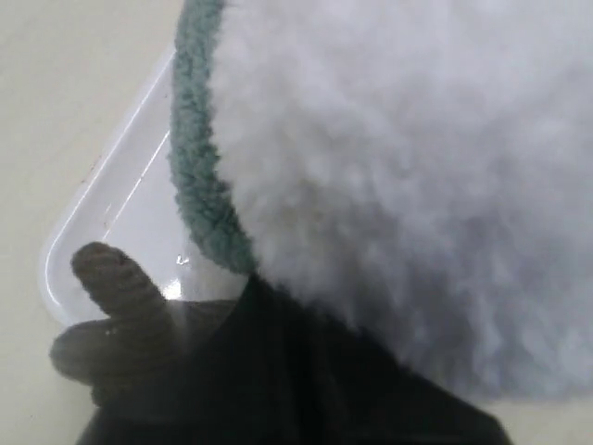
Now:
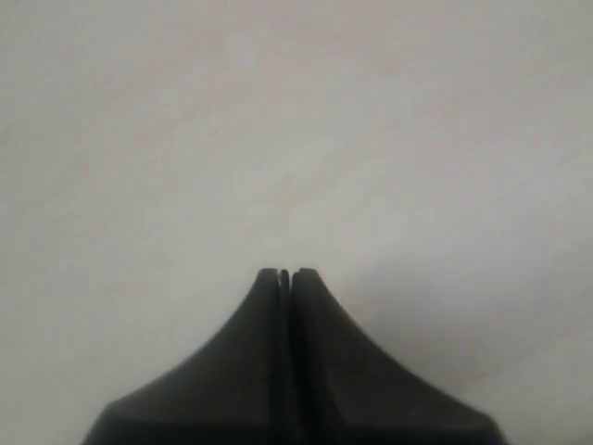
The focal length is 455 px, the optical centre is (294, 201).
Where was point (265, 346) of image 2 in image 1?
on the gripper
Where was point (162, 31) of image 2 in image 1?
out of view
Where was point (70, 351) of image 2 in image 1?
out of view
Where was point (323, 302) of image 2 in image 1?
on the gripper
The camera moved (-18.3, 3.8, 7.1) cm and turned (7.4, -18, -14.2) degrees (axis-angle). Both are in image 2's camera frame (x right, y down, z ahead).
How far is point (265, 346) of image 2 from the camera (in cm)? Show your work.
Match in image 1: it moves with the camera, so can't triangulate
Depth: about 7.8 cm
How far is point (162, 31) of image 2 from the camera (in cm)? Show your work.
Match in image 1: out of view, so can't triangulate
Depth: about 26.1 cm
